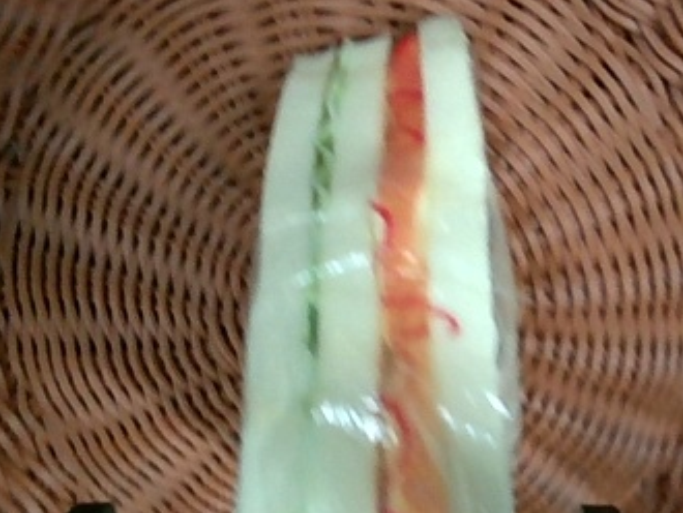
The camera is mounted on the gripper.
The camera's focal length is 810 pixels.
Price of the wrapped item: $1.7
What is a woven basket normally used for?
Holding or carrying items
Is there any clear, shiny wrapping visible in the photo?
Yes, shiny clear wrapping is visible.
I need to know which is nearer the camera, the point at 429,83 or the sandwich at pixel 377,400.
The sandwich at pixel 377,400
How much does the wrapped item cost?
The wrapped item costs $1.7.
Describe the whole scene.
A sandwich wrapped in clear plastic lies in a brown woven basket. It has pale bread layers with a thin green filling and a thicker orange-red filling. Two small dark shapes show at the bottom edge of the view.
